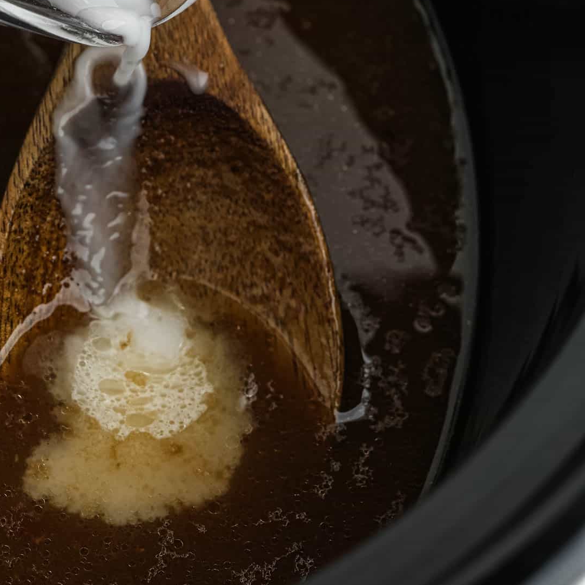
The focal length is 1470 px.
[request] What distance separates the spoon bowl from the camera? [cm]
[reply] approx. 28.7 cm
